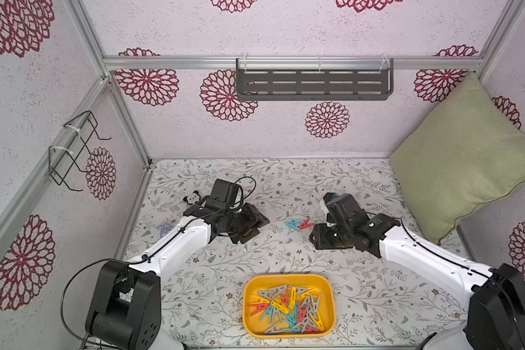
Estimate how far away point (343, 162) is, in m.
1.237
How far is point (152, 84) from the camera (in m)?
1.023
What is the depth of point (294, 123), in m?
1.160
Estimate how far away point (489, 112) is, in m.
0.892
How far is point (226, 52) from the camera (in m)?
0.947
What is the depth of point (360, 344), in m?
0.804
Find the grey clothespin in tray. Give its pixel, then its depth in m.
(274, 330), 0.812 m
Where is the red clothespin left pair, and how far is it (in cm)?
(260, 307), 84.7 cm
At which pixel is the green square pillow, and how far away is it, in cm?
(465, 158), 87.0 cm
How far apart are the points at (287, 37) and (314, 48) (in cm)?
9.1
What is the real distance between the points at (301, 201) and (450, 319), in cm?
57.3
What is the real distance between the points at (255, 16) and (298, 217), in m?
0.649
